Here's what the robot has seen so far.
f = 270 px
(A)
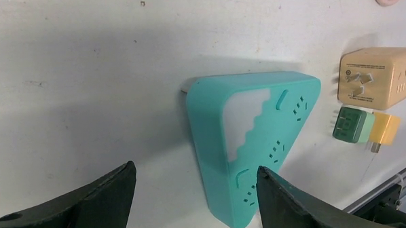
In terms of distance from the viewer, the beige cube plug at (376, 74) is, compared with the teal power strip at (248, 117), farther.
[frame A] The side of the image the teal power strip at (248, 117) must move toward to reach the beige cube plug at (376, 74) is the right.
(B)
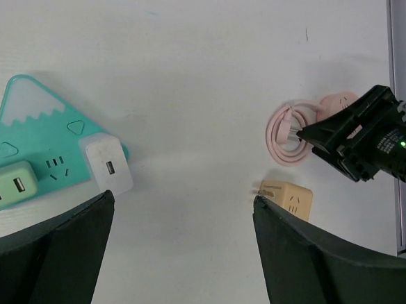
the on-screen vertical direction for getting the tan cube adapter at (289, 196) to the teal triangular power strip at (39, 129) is up
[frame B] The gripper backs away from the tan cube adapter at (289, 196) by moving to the left.
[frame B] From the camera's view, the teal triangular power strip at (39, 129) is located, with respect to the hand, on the left.
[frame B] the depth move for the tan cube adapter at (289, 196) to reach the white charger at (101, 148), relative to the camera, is closer
